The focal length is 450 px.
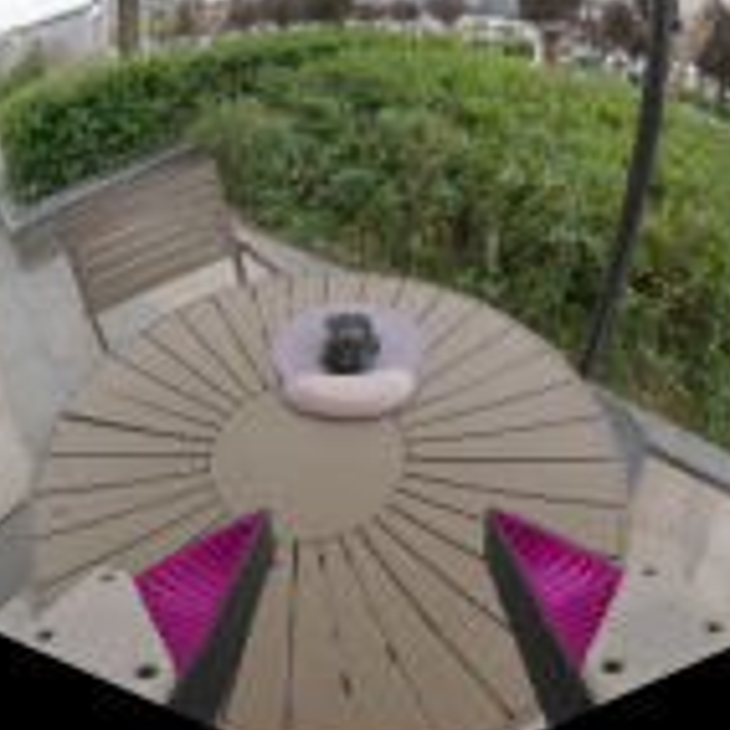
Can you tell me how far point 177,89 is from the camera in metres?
2.916

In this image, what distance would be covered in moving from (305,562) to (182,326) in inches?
18.84

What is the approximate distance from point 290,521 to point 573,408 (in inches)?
15.96

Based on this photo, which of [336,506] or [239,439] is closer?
[336,506]

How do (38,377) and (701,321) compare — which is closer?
(701,321)

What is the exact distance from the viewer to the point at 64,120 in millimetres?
2312

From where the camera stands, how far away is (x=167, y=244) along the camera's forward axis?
113.0 centimetres

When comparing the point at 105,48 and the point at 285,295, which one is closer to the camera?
the point at 285,295

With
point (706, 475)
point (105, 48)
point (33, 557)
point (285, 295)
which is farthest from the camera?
point (105, 48)

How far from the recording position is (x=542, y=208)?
5.347 feet

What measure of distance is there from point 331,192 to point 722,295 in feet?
6.656

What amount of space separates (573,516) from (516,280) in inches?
59.60

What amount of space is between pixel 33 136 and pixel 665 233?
378.0 cm

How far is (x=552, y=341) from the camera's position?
1.784 m

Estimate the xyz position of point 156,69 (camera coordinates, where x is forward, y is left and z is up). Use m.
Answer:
(2.697, 1.686, 2.316)

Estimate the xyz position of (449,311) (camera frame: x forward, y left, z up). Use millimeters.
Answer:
(759, -145, 92)

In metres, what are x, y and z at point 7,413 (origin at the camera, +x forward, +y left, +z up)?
(1.557, 1.648, -0.243)

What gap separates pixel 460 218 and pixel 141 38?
409.8cm

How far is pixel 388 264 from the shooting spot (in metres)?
2.231

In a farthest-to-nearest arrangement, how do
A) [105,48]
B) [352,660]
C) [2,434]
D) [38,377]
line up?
[105,48] → [38,377] → [2,434] → [352,660]

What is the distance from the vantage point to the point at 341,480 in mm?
521

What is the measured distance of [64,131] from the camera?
92.75 inches

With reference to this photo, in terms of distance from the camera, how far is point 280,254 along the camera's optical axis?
235.2 cm
